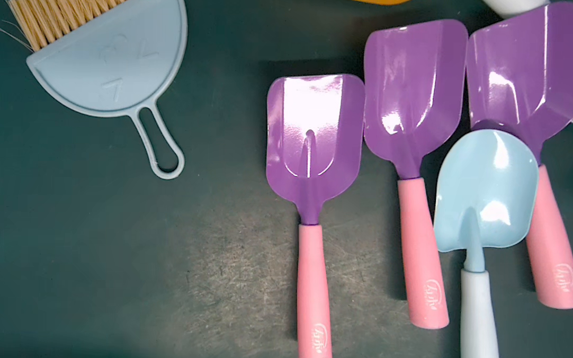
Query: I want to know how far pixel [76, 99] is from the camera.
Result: 23.6 centimeters.
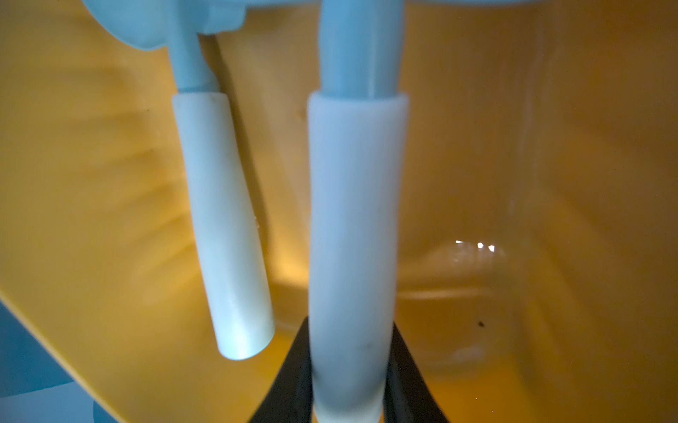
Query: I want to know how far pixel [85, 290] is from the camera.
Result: 8.4 centimeters.
